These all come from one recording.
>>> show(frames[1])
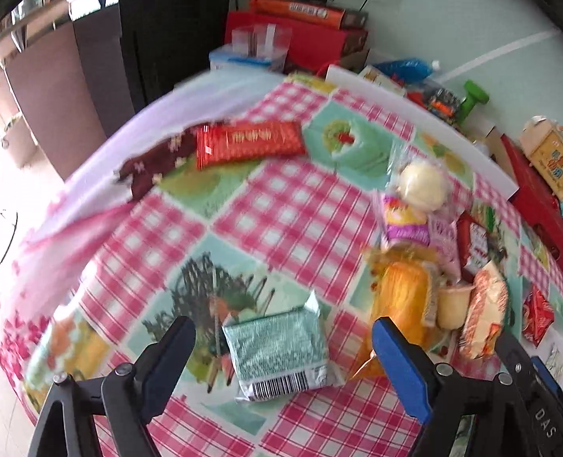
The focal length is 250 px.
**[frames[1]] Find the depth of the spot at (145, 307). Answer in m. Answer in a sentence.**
Measured from the camera, the spot at (145, 307) is 0.158m away.

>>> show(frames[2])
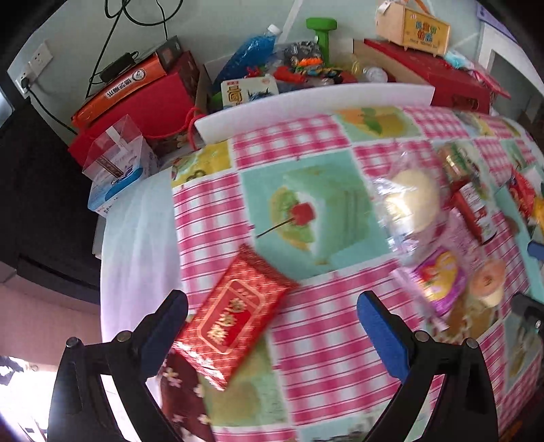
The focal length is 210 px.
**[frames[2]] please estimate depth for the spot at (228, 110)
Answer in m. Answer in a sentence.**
Measured from the camera, the spot at (228, 110) is 0.237m away.

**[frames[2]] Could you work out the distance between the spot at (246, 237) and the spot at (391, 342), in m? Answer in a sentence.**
The Euclidean distance from the spot at (246, 237) to the spot at (391, 342) measures 0.145m.

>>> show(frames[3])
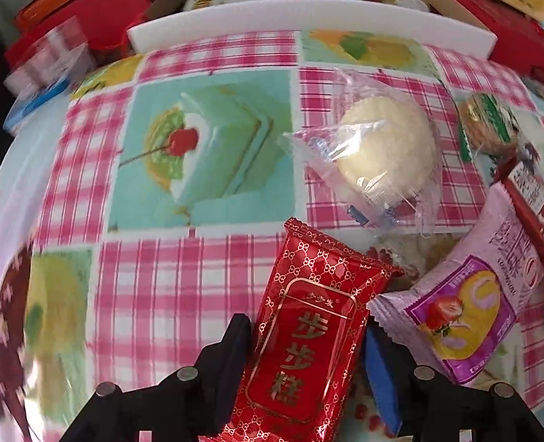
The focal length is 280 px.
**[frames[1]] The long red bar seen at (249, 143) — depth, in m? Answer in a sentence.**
The distance from the camera to the long red bar seen at (249, 143) is 0.245m.

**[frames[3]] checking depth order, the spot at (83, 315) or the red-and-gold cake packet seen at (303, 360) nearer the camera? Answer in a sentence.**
Looking at the spot at (83, 315) and the red-and-gold cake packet seen at (303, 360), what sits nearer the lens is the red-and-gold cake packet seen at (303, 360).

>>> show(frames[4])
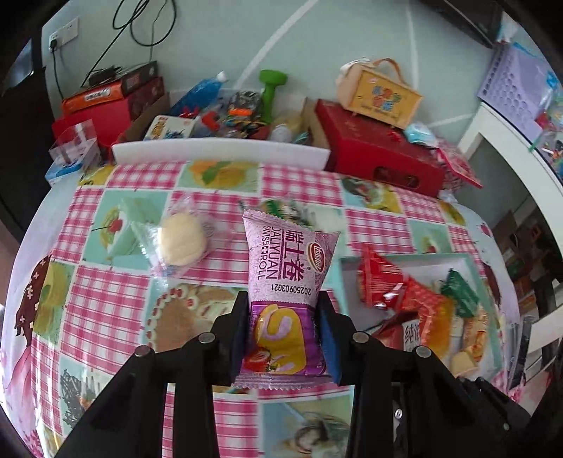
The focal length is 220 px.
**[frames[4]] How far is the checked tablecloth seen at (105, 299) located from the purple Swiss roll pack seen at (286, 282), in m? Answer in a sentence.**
The real-world distance between the checked tablecloth seen at (105, 299) and the purple Swiss roll pack seen at (286, 282) is approximately 0.228m.

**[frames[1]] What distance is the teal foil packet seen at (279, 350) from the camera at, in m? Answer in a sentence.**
The teal foil packet seen at (279, 350) sits 0.134m from the camera.

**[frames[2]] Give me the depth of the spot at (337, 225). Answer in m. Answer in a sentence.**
The depth of the spot at (337, 225) is 0.182m.

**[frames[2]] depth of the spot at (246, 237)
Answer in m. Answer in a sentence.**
The picture puts the spot at (246, 237) at a depth of 0.187m.

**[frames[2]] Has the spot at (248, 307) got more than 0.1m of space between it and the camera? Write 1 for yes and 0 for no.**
1

